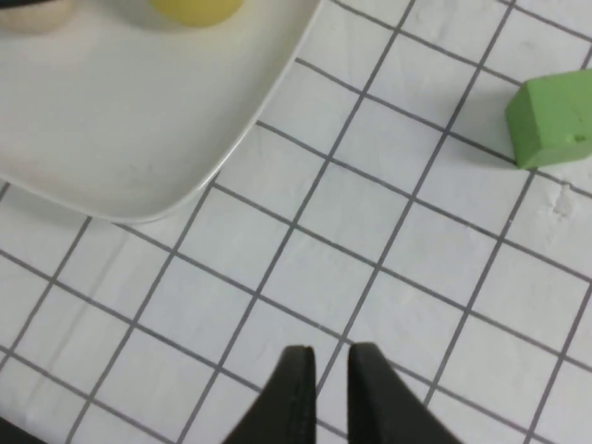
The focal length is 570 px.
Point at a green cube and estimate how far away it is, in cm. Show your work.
Position in the image: (562, 127)
Endpoints: (551, 75), (569, 160)
Size in pixels = √((569 - 551)² + (160 - 75)²) = 87 px
Physical size ≈ 4.3 cm
Distance from the camera = focal length × physical size / size in pixels = 570 × 4.3 / 87 = 28.2 cm
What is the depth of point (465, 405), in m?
0.275
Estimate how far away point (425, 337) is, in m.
0.282
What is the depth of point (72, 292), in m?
0.298
